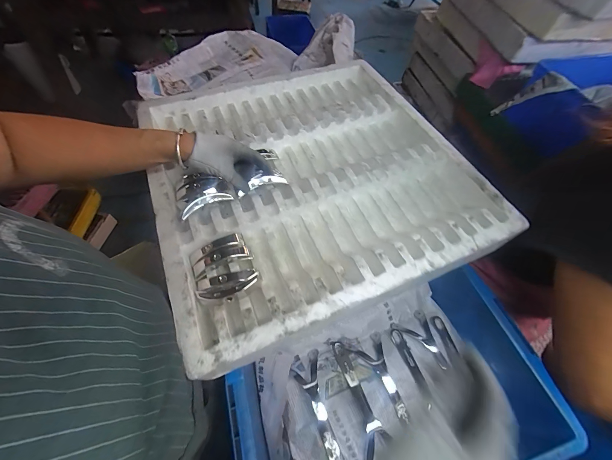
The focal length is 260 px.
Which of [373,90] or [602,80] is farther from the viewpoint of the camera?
[602,80]

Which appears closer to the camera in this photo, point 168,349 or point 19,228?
point 19,228

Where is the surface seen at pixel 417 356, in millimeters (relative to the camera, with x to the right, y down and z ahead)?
(235, 264, 550)

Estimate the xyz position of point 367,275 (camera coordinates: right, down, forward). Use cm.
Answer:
(8.8, 6.4, 37.1)

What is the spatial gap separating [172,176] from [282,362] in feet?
1.363

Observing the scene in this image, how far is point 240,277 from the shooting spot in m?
0.375

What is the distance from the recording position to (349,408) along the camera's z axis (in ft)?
1.654

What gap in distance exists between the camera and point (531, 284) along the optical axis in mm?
546

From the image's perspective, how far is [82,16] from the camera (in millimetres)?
1521

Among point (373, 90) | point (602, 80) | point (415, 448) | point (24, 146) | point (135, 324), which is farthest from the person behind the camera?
point (602, 80)

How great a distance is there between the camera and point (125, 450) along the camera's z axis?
0.608ft

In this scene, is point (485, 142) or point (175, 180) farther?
point (485, 142)

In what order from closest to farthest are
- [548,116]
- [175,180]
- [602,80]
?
[175,180]
[548,116]
[602,80]

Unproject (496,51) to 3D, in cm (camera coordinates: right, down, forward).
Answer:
(77.1, -71.9, 105.8)

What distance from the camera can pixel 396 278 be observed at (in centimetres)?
36.7

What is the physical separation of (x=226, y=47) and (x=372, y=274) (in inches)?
33.19

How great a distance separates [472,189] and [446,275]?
0.201 meters

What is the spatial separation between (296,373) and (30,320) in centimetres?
45.5

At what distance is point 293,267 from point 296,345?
0.719 feet

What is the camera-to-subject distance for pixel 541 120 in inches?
36.33

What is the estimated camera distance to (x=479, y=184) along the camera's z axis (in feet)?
1.524

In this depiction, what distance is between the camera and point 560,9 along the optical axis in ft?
2.709

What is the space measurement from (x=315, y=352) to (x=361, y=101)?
1.820 ft
